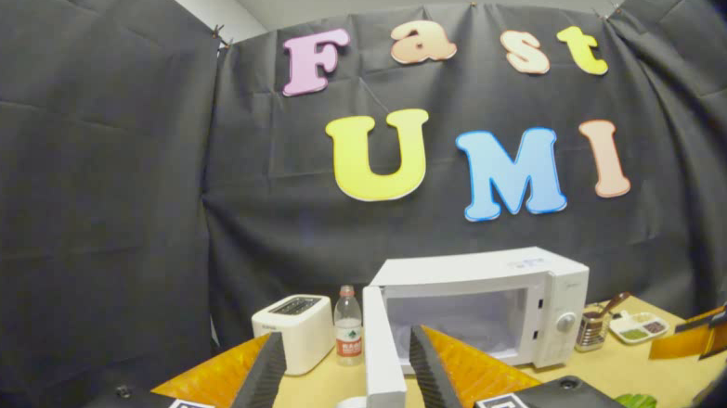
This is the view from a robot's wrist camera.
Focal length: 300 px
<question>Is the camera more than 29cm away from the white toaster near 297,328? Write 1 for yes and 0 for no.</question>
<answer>1</answer>
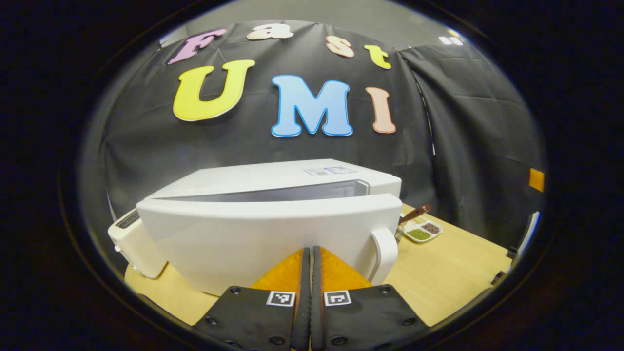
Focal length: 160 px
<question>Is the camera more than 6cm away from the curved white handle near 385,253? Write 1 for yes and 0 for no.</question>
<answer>1</answer>
